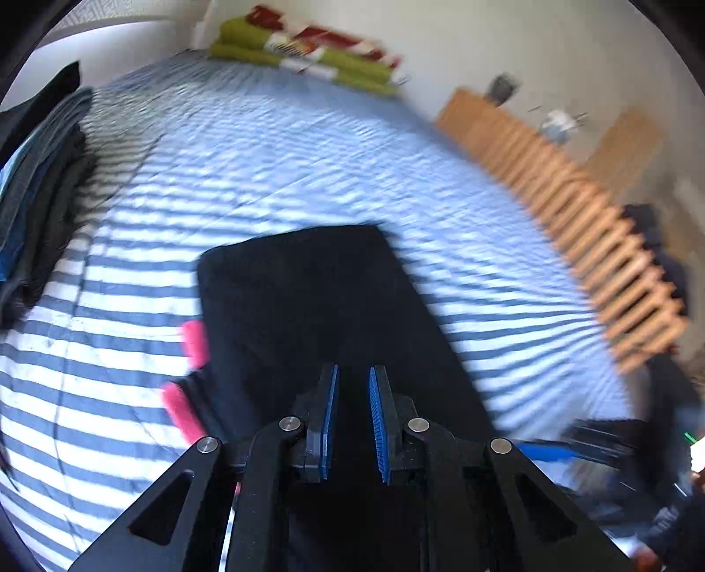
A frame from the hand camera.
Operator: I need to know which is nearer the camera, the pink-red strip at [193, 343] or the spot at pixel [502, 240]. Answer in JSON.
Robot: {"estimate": "pink-red strip at [193, 343]"}
